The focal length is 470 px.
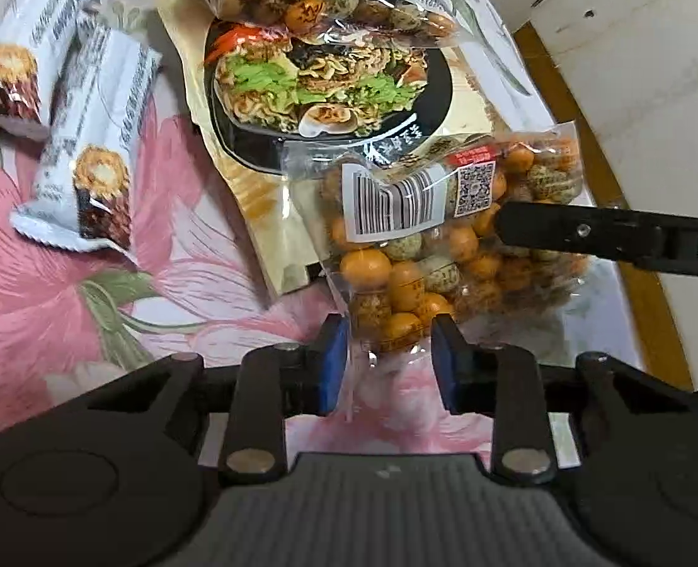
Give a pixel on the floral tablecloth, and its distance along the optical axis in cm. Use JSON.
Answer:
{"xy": [2, 280], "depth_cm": 12.0}

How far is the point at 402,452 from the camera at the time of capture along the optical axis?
0.583 ft

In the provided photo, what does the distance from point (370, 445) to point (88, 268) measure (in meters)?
0.118

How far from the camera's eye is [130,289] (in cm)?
14.8

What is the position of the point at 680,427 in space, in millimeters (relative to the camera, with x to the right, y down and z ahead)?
(53, 26, 61)

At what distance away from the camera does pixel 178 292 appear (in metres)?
0.157

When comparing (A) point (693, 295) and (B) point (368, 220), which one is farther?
(A) point (693, 295)

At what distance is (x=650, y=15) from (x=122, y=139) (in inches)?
63.14

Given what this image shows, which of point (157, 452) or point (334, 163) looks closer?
point (157, 452)

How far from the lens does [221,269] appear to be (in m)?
0.169

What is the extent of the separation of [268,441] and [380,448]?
0.110 m

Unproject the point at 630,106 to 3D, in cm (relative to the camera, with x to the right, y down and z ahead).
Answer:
(89.4, -53.9, 122.4)

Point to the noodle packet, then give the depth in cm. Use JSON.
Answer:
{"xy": [317, 91], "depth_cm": 17.8}

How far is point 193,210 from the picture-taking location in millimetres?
171

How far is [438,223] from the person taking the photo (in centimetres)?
17.4

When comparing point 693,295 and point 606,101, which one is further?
point 606,101

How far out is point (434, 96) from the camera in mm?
208

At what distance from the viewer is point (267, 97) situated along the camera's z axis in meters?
0.171

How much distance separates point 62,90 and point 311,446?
0.509 ft
